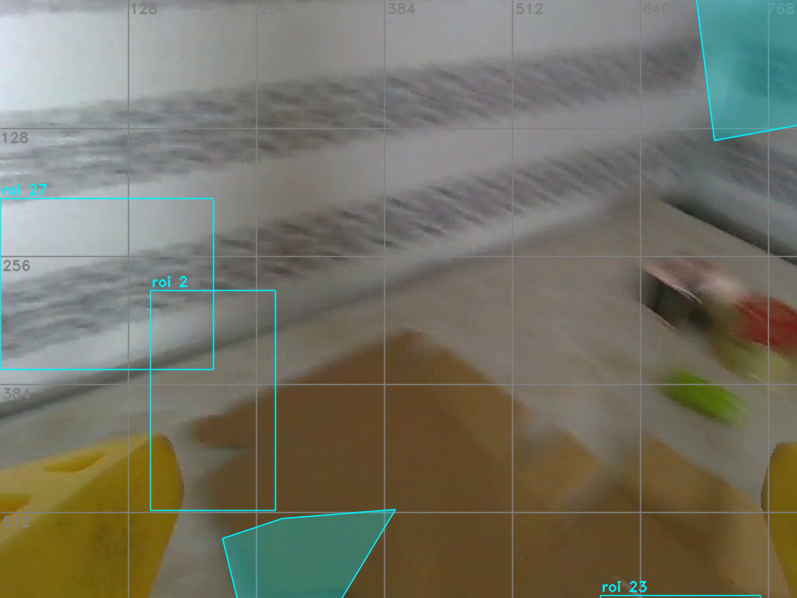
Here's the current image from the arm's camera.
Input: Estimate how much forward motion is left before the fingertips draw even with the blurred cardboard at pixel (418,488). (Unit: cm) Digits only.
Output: 24.9
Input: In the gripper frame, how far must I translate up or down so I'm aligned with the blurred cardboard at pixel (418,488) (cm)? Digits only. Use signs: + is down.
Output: 27.8
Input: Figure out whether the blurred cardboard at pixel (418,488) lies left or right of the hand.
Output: left
